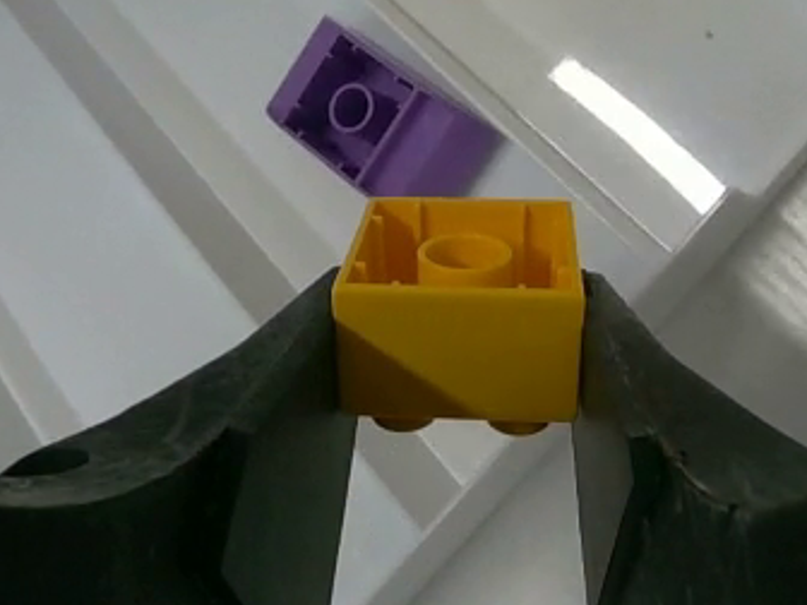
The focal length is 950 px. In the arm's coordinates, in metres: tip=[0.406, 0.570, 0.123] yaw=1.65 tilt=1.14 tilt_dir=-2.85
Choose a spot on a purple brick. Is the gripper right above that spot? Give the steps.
Purple brick: at (361, 111)
Where the gripper would land: (464, 291)
Gap right in the picture ≈ -0.067 m
Gap up in the picture ≈ 0.056 m
Picture right, in the arm's axes = (cos(yaw), sin(yaw)) = (cos(1.65), sin(1.65)) = (-0.079, 0.997)
Picture up, in the arm's axes = (-sin(yaw), cos(yaw)) = (-0.997, -0.079)
Move = gap right × picture right + gap up × picture up = -0.067 × (-0.079, 0.997) + 0.056 × (-0.997, -0.079) = (-0.051, -0.071) m
New position = tip + move = (0.406, 0.570) + (-0.051, -0.071) = (0.355, 0.499) m
Distance to move = √((-0.051)² + (-0.071)²) = 0.087 m
Lined up (within 0.02 m)? 0.087 ≥ 0.02, so no
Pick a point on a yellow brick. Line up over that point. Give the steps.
Yellow brick: at (457, 298)
Where the gripper would land: (464, 291)
Gap right in the picture ≈ 0.014 m
Gap up in the picture ≈ -0.004 m
Picture right, in the arm's axes = (cos(yaw), sin(yaw)) = (cos(1.65), sin(1.65)) = (-0.079, 0.997)
Picture up, in the arm's axes = (-sin(yaw), cos(yaw)) = (-0.997, -0.079)
Move = gap right × picture right + gap up × picture up = 0.014 × (-0.079, 0.997) + (-0.004) × (-0.997, -0.079) = (0.003, 0.014) m
New position = tip + move = (0.406, 0.570) + (0.003, 0.014) = (0.409, 0.584) m
Distance to move = √(0.003² + 0.014²) = 0.014 m
Lined up already (within 0.02 m)? 0.014 < 0.02, so yes
